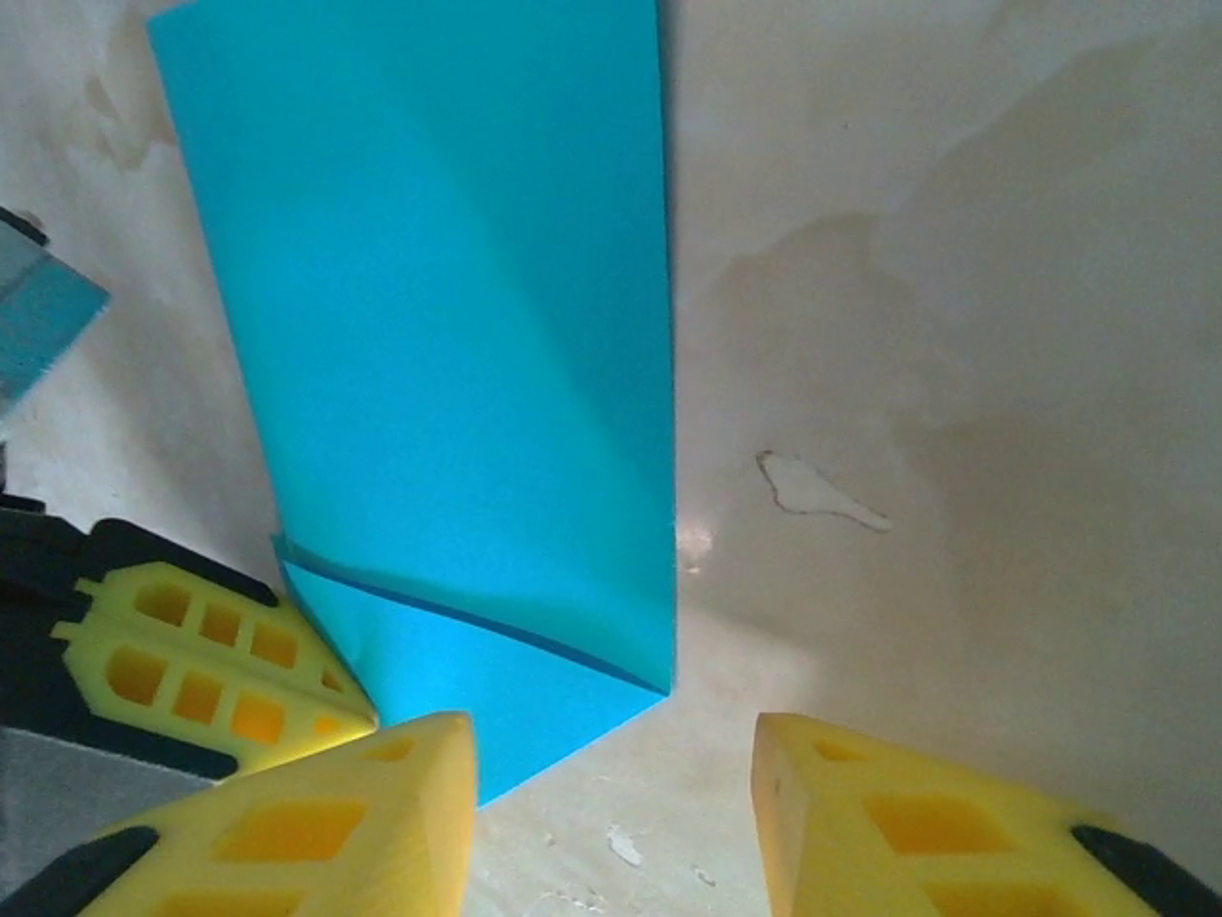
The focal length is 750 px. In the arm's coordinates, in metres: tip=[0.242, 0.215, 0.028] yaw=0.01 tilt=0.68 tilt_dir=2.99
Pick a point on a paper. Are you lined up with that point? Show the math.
Paper: pixel (449, 363)
Where the gripper would land if lowered straight down: (698, 677)
Error right in the picture ~ -0.048 m
Error up in the picture ~ 0.039 m
Picture right, in the arm's axes = (cos(yaw), sin(yaw)) = (cos(0.01), sin(0.01)) = (1.000, 0.010)
Picture up, in the arm's axes = (-sin(yaw), cos(yaw)) = (-0.010, 1.000)
Move = error right * picture right + error up * picture up = -0.048 * (1.000, 0.010) + 0.039 * (-0.010, 1.000) = (-0.048, 0.039) m
Goal = tip + move = (0.242, 0.215) + (-0.048, 0.039) = (0.194, 0.254) m
Distance to move = sqrt((-0.048)**2 + 0.039**2) = 0.062 m
Lined up (within 0.02 m)? 0.062 >= 0.02, so no
